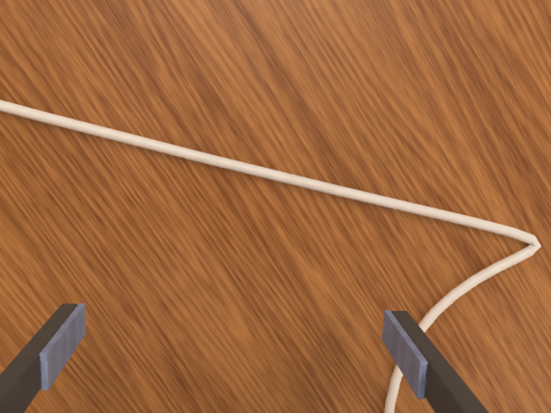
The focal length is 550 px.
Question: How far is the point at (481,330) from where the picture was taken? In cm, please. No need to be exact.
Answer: Estimated at 22 cm.

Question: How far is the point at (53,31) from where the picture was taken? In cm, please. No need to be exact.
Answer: Estimated at 18 cm.

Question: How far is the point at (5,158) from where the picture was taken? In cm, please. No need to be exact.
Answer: Estimated at 19 cm.

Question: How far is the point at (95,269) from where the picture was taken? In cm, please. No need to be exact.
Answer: Estimated at 20 cm.

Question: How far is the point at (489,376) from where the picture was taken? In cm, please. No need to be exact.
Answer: Estimated at 22 cm.

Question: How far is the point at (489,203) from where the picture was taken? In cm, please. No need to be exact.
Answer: Estimated at 21 cm.

